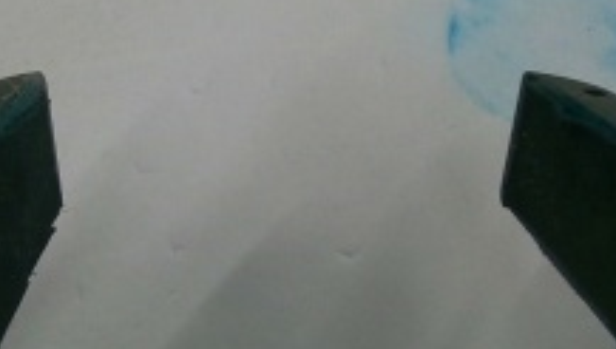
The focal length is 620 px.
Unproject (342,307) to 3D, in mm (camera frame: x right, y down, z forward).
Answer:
(6, 26, 124)

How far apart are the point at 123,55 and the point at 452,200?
0.294 feet

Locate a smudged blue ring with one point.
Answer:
(554,29)

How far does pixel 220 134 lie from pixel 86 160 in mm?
33

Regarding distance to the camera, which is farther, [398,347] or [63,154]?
[63,154]

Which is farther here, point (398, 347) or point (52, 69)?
point (52, 69)

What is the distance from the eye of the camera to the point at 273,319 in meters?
0.12

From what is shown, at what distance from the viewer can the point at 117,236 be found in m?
0.13

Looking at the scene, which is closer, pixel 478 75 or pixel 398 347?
pixel 398 347

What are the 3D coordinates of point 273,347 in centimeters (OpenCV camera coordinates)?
(-0.7, 3.4, 12.1)

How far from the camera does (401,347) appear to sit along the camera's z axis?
0.12 m

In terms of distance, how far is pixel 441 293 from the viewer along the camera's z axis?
0.12 metres

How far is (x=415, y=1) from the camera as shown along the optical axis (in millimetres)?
156

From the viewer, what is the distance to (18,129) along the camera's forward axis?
0.09 m

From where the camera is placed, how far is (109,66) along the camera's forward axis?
0.510ft

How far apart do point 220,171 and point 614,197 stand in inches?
3.24

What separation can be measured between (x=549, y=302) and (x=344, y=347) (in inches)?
1.55

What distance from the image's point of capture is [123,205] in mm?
137
